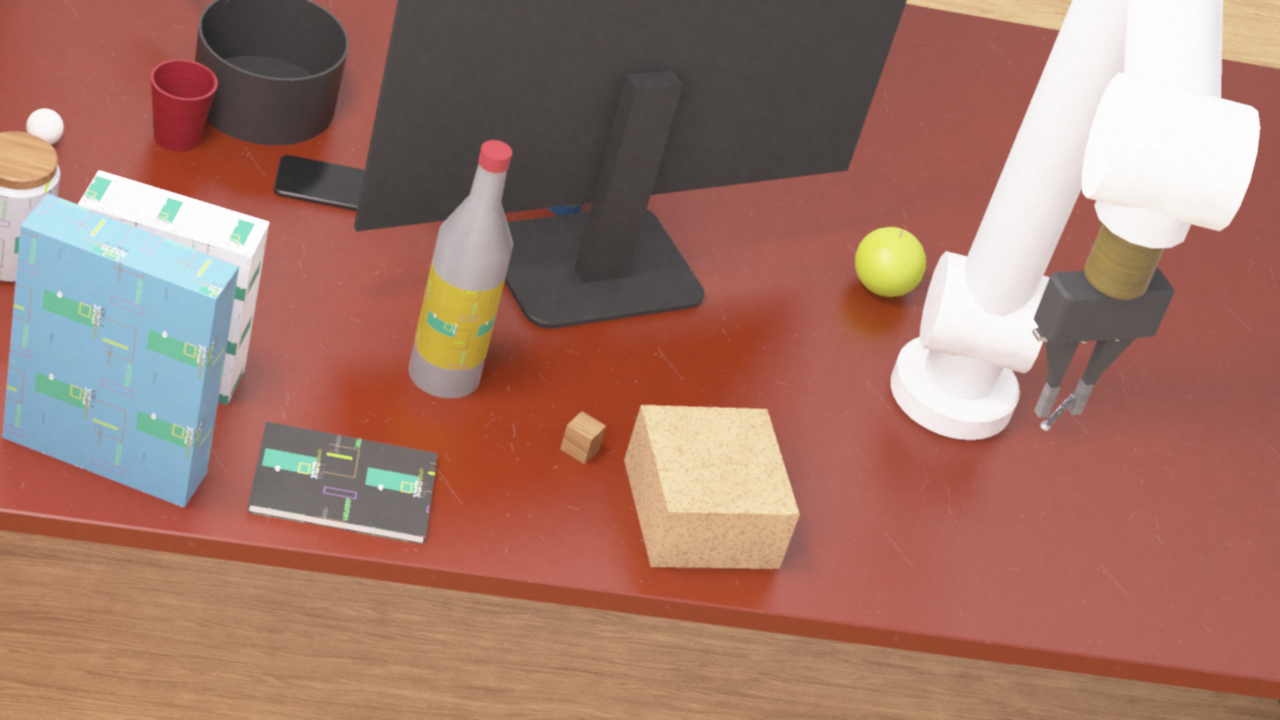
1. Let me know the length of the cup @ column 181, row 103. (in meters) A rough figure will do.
0.1 m
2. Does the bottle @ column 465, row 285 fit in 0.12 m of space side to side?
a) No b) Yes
b
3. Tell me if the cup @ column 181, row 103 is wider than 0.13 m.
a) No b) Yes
a
